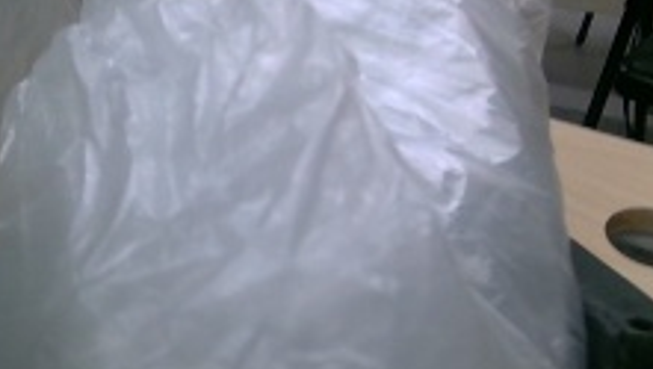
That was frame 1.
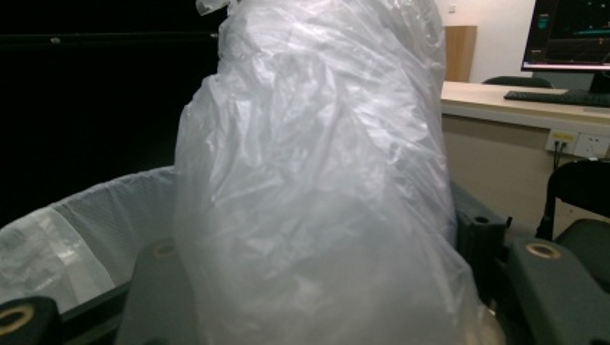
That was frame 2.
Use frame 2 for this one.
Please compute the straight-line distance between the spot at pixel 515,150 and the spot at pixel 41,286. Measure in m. Approximately 1.613 m
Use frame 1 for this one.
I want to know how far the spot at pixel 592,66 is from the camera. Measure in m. Approximately 1.826 m
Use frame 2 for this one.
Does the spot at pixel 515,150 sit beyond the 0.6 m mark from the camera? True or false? True
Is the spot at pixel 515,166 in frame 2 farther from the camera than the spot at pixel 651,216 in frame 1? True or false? True
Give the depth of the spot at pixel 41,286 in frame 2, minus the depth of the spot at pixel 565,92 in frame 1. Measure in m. -1.503 m
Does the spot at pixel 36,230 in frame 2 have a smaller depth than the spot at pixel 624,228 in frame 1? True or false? True
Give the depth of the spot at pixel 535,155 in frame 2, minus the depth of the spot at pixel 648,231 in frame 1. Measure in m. 0.933 m
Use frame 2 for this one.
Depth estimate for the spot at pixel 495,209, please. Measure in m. Approximately 1.523 m
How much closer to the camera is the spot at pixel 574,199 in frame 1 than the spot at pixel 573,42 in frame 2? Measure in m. 0.860 m
